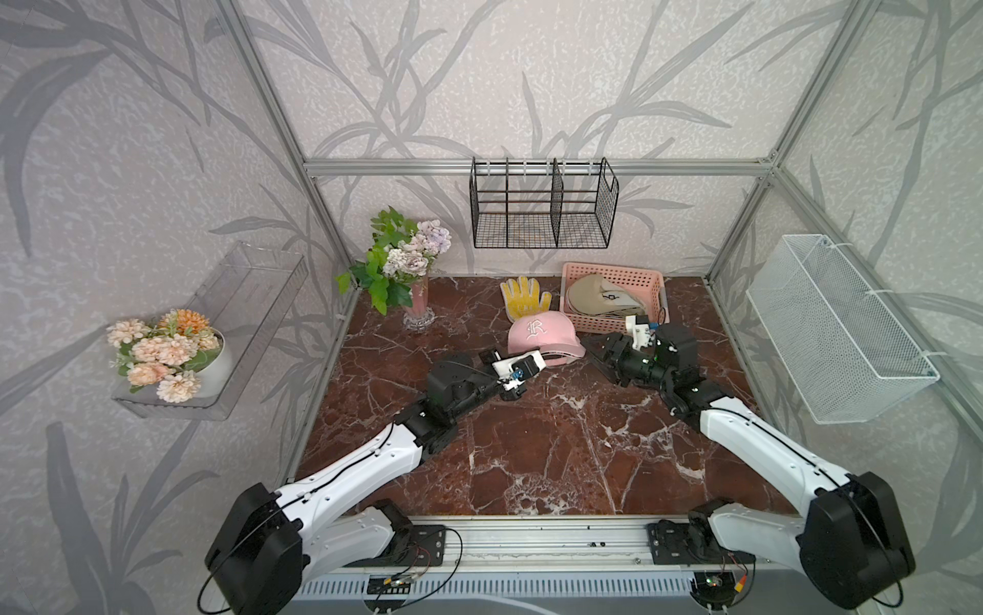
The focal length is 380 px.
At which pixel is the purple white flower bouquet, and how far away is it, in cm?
(403, 251), 85.2 cm
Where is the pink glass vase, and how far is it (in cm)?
(419, 317), 108.6 cm
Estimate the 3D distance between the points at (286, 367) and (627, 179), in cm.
100.9
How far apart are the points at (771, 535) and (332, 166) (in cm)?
114.1
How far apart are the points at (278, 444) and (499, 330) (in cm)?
61.2
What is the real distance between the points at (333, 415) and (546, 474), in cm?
53.9
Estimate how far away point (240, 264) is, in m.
0.778
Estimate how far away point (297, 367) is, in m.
0.978
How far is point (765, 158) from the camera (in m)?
0.953
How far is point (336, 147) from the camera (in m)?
0.937
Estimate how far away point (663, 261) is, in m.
1.240
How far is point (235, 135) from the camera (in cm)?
76.1
